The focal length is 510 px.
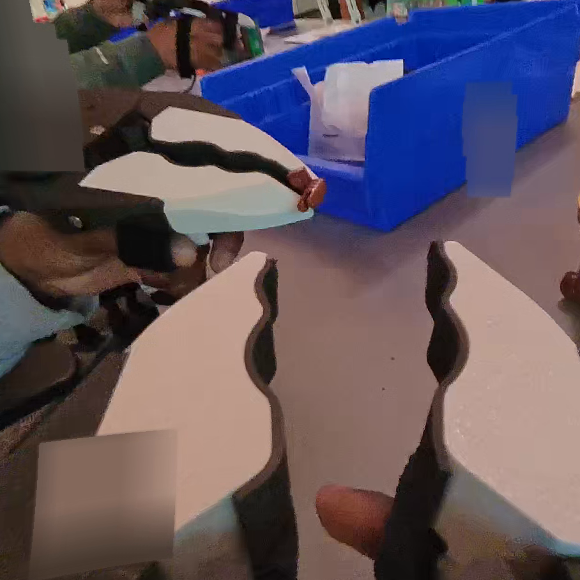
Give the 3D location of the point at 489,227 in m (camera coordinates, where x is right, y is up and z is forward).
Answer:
(0.140, 0.043, 0.340)

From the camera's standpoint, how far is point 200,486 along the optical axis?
7.1cm

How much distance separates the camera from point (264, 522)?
7.3 centimetres

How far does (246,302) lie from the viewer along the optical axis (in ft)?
0.35

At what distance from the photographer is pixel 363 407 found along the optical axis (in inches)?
9.27

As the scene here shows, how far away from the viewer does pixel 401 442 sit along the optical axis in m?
0.21

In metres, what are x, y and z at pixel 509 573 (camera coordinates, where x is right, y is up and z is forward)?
(0.025, -0.033, 0.056)

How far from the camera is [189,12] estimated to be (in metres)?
0.90

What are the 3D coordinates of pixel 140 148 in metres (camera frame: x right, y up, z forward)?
(-0.067, 0.066, 0.253)

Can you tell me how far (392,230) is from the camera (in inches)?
14.48

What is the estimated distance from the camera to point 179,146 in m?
0.23

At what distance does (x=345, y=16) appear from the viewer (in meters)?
3.72
